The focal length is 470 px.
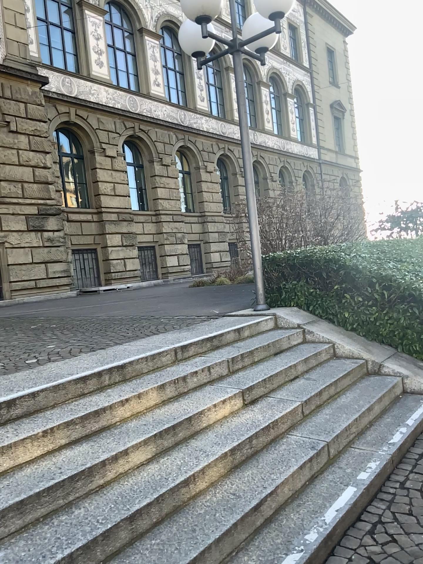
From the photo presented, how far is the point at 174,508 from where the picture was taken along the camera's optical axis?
2445 mm

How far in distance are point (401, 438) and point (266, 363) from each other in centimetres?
128

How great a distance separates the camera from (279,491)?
2.66 m

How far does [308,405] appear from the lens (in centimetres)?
371

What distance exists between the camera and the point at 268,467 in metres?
2.88

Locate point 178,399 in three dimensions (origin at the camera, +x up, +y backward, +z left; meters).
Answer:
(-0.90, -3.43, 0.24)

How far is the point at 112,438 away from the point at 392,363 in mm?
3123

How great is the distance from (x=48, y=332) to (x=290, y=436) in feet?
9.53

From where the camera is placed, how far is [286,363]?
14.1 feet

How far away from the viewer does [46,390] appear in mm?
3080

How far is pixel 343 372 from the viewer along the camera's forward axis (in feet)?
14.3

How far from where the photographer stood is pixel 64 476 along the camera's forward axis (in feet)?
7.77

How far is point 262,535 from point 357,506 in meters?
0.64

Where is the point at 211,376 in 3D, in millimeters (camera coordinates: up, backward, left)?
(-833, -3865, -8)

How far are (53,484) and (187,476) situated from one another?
71 centimetres

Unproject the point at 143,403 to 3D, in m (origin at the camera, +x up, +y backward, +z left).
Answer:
(-0.88, -3.23, 0.46)

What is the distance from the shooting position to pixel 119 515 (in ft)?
7.29
